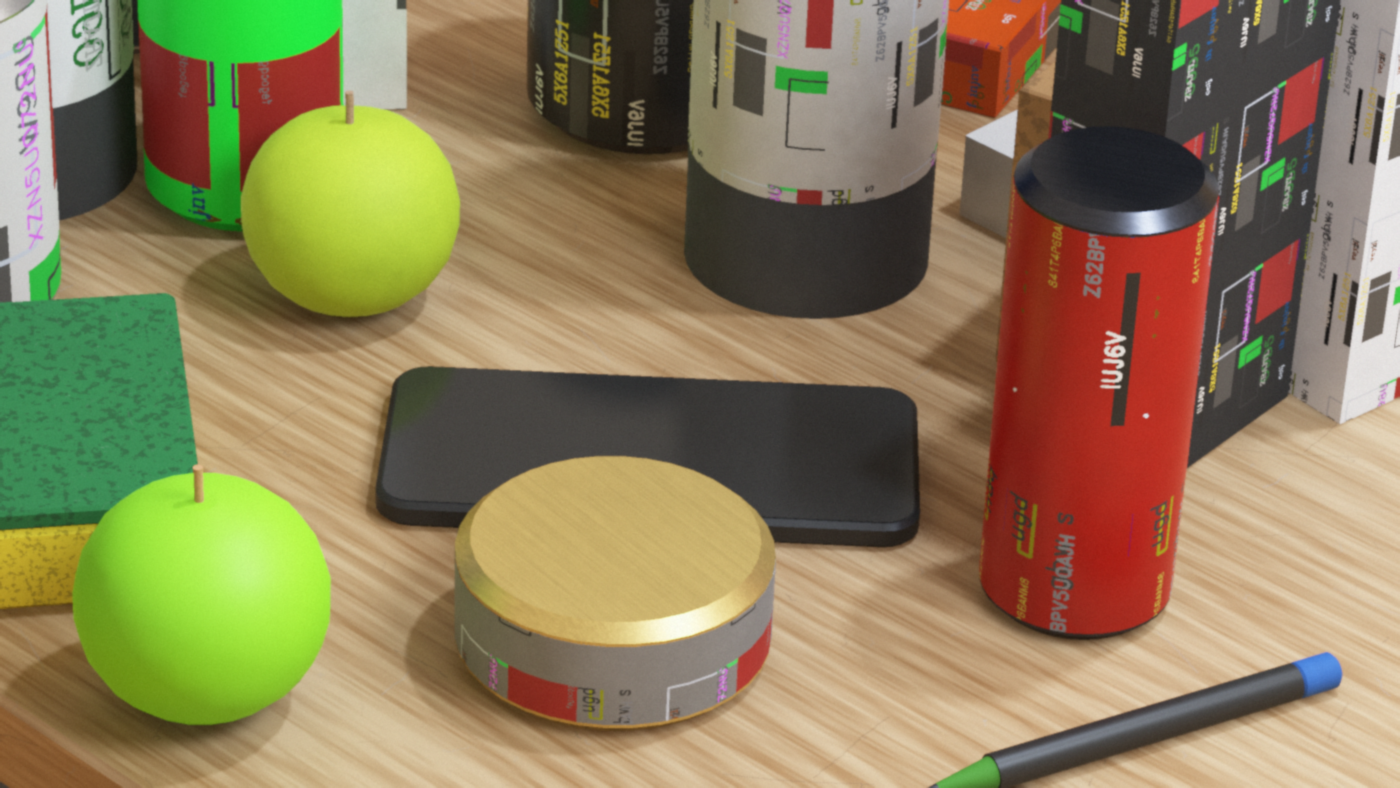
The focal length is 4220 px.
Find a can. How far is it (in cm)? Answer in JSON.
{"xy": [614, 593], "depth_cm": 109.2}
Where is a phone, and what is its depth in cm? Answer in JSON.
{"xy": [706, 427], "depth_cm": 120.9}
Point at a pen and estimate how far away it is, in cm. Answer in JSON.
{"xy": [1149, 724], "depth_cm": 109.7}
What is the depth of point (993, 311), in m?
1.28
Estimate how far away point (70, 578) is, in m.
1.13
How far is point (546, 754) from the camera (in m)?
1.09
